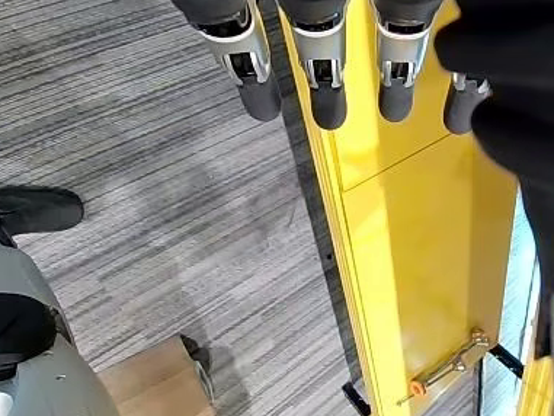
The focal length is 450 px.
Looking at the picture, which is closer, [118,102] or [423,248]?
[118,102]

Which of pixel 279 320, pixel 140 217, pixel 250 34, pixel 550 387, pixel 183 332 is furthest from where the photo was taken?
pixel 279 320

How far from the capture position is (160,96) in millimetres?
686

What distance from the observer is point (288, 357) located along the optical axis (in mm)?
1057

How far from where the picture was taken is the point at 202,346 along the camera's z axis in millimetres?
908

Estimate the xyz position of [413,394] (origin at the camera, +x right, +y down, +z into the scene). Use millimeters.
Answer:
(318, 438, 1023)

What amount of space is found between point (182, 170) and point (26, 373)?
430mm

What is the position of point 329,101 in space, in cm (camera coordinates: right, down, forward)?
(2.1, -4.3, 18.3)

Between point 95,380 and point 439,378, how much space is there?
2.860ft

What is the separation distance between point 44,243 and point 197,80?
1.015 ft

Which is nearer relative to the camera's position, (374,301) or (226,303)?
(374,301)

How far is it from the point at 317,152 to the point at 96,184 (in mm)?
312

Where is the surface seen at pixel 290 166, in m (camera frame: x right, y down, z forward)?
(0.025, -0.077, 0.845)

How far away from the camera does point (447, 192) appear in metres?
0.756

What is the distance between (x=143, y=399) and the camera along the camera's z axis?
75.9 cm

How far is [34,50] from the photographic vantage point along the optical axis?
0.595 m

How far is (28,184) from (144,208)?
15.0cm

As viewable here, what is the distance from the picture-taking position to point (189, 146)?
28.94 inches

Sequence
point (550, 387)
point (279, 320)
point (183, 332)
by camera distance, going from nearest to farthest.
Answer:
point (550, 387), point (183, 332), point (279, 320)

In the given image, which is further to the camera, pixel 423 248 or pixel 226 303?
pixel 226 303

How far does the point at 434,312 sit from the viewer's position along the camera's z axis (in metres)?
0.913

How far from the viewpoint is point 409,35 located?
0.140 meters

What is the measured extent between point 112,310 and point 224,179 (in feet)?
0.893
